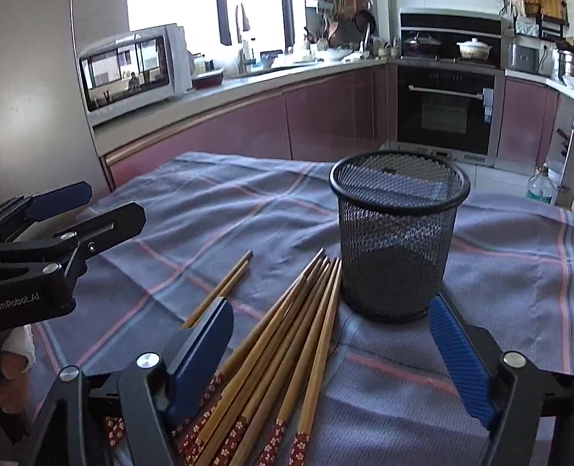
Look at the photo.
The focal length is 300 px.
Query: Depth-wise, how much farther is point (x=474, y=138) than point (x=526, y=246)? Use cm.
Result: 167.2
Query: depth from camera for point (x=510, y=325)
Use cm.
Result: 16.8
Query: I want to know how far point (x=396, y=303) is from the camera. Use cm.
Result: 19.0
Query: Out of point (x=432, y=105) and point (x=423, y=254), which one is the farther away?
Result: point (x=432, y=105)
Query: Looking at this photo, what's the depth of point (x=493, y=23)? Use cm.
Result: 156.6
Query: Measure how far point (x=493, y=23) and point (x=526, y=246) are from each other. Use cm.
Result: 260.0
